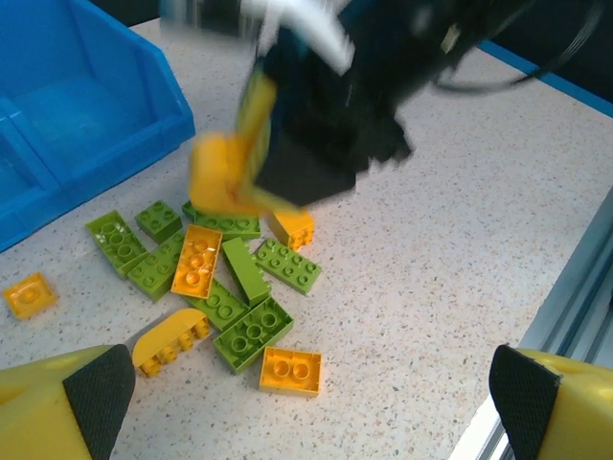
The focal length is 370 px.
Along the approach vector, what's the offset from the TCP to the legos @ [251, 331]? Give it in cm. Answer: 17.8 centimetres.
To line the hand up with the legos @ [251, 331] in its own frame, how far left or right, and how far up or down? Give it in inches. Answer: 2.0 inches left and 5.9 inches down.
